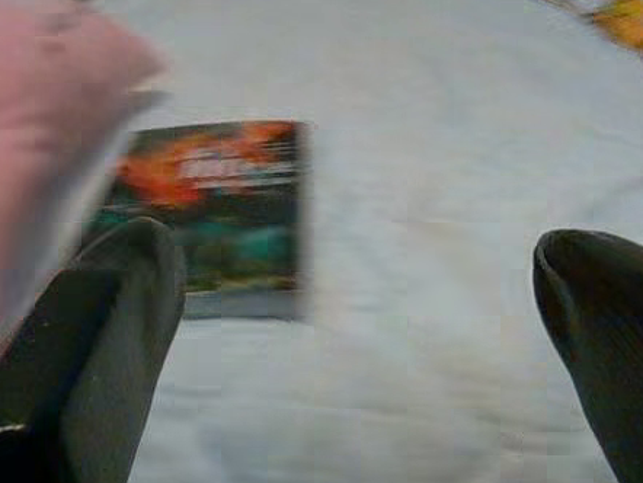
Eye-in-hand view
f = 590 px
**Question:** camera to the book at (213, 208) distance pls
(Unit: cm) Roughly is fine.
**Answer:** 40 centimetres

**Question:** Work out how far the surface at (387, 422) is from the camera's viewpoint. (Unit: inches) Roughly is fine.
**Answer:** 12 inches

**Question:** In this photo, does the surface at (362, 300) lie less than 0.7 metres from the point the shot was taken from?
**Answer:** yes

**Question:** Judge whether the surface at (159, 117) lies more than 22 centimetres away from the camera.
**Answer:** yes

